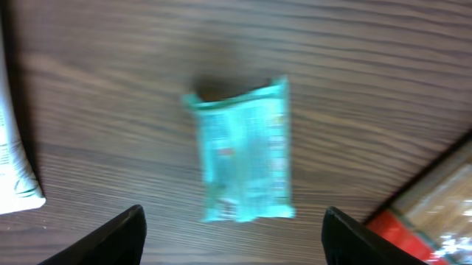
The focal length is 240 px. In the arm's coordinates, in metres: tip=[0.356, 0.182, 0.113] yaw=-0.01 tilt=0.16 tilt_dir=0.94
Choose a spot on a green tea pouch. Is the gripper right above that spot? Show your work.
Green tea pouch: at (243, 121)
Where the gripper would land: (222, 137)
Offset right in the picture ≈ 0.018 m
Offset up in the picture ≈ 0.014 m
Picture right, in the arm's axes = (cos(yaw), sin(yaw)) = (cos(-0.01), sin(-0.01)) = (1.000, -0.010)
Picture up, in the arm's axes = (-sin(yaw), cos(yaw)) = (0.010, 1.000)
Move = offset right * picture right + offset up * picture up = 0.018 * (1.000, -0.010) + 0.014 * (0.010, 1.000) = (0.018, 0.014) m
New position = tip + move = (0.356, 0.182) + (0.018, 0.014) = (0.374, 0.196) m
Distance to move = sqrt(0.018^2 + 0.014^2) = 0.023 m
Lined up (within 0.02 m)? 0.023 >= 0.02, so no
